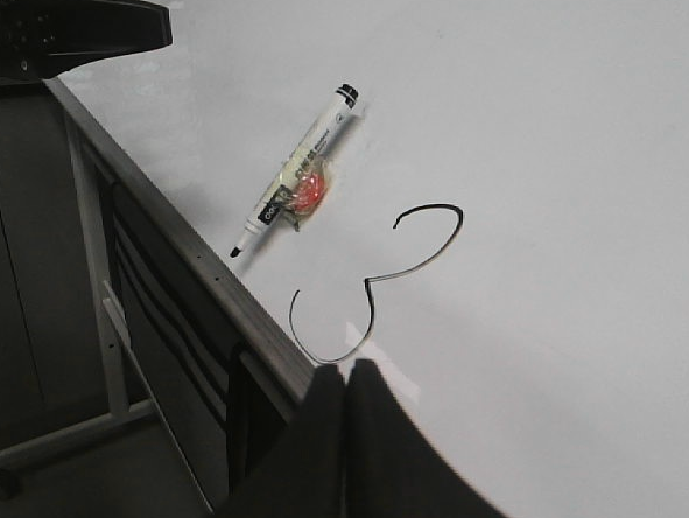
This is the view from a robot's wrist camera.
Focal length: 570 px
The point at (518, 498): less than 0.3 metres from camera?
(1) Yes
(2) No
(1)
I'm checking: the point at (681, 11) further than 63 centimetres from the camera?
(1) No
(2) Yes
(1)
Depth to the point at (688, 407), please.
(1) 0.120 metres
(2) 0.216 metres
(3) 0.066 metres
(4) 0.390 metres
(2)
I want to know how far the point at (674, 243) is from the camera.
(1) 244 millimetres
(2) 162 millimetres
(1)
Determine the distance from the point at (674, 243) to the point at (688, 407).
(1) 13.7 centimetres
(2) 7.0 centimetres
(2)
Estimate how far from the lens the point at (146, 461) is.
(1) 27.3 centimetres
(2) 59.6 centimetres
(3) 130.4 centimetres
(3)
